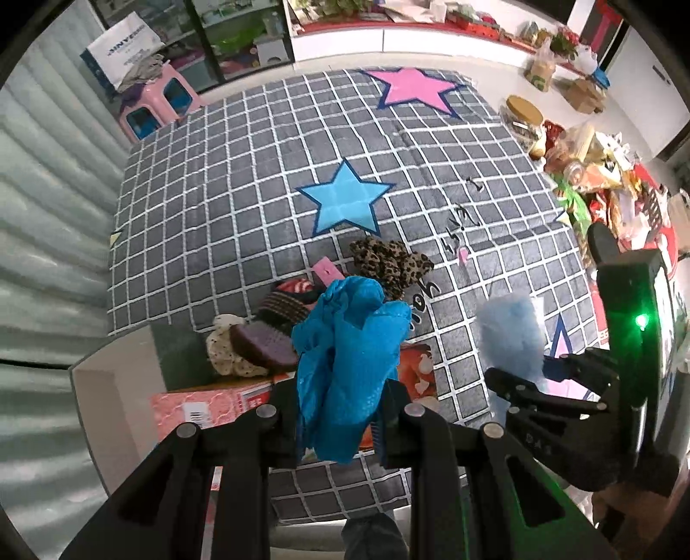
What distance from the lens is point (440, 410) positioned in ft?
0.90

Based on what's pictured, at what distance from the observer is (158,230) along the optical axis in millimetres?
344

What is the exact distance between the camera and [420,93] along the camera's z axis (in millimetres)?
387

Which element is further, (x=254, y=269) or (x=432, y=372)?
(x=254, y=269)

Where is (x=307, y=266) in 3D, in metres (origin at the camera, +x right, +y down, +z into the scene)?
(-0.038, -0.033, 0.319)

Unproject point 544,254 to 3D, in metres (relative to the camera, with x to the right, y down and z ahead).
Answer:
(0.309, -0.059, 0.308)

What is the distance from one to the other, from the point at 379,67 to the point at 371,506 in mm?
754

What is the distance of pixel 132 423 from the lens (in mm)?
202

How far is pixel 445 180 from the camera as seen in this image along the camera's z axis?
1.115 ft

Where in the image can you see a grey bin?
(112, 370)

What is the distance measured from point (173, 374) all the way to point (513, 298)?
30.1 cm

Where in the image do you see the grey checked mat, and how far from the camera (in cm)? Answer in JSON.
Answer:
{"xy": [224, 181], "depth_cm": 35.3}

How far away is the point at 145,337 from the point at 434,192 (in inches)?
15.56

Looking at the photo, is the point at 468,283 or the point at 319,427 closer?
the point at 319,427

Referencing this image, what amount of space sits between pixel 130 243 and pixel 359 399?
0.46 meters

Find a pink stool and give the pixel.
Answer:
[155, 99]

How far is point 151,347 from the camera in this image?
0.21 meters

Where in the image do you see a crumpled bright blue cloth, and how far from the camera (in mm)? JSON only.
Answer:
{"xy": [349, 357], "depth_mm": 83}

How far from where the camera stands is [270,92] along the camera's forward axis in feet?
1.29

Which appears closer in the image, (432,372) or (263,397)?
(263,397)

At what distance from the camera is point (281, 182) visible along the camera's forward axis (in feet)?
1.15
